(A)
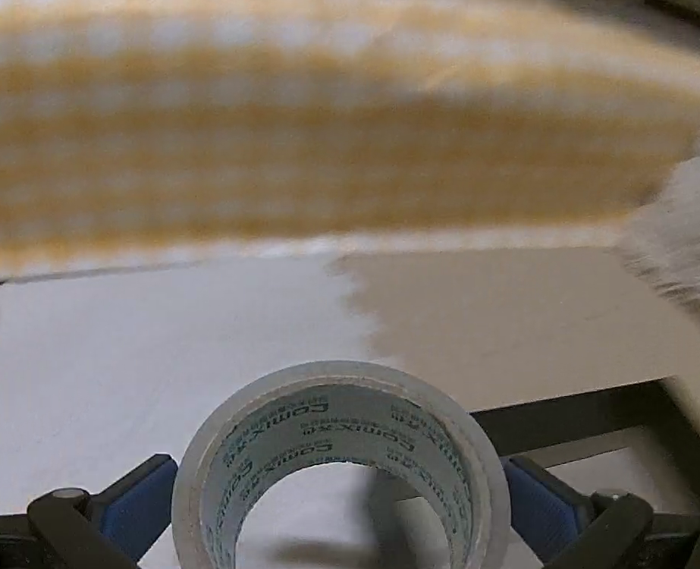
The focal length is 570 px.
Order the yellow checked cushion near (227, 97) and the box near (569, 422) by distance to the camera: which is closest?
The box
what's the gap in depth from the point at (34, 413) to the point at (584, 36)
10.9 cm
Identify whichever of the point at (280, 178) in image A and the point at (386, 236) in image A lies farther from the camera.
The point at (386, 236) in image A
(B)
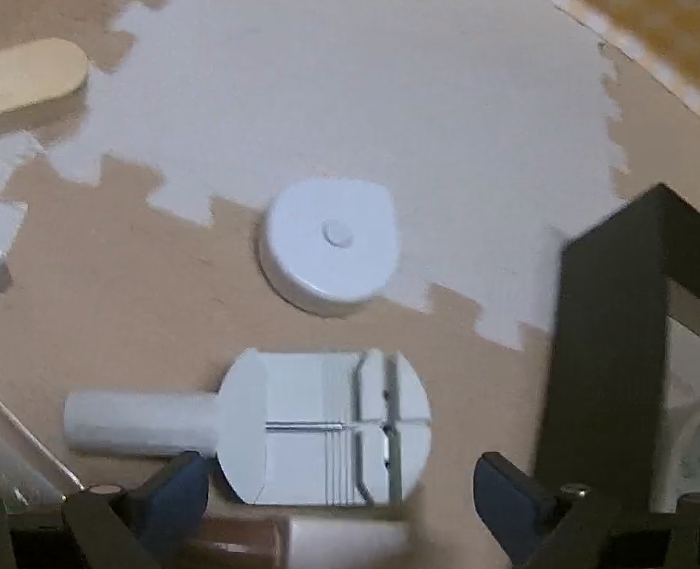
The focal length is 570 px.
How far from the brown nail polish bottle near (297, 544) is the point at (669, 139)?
40.1 cm
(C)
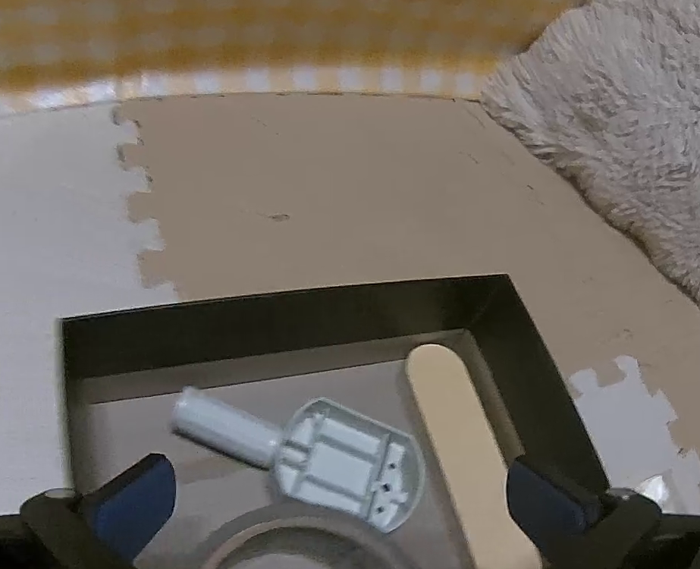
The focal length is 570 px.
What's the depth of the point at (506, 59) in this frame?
49.4 cm
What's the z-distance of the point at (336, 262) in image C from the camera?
33.6 cm
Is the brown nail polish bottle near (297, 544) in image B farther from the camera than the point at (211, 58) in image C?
No
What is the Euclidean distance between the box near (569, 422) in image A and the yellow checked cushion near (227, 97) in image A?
29.4 cm
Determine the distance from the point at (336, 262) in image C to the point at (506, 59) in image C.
30.0 cm
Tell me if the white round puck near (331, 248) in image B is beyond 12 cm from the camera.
Yes
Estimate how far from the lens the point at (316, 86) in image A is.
36.5 cm
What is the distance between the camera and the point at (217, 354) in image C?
24.0 cm
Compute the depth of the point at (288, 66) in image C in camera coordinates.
42.4 cm
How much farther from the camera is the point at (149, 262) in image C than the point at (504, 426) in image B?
7.5 cm
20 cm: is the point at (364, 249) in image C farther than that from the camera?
Yes
